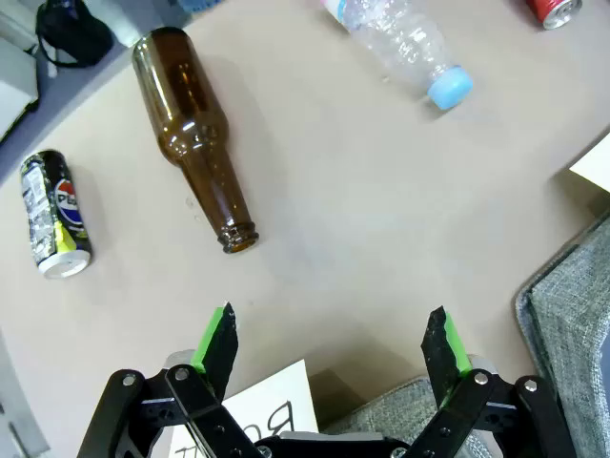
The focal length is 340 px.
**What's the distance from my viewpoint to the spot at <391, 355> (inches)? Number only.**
8.9

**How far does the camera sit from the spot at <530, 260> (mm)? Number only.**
217

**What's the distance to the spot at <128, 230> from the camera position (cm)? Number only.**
26.5

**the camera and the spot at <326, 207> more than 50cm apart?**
no

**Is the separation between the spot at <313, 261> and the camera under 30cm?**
yes

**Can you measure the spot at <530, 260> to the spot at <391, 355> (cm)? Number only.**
12.4

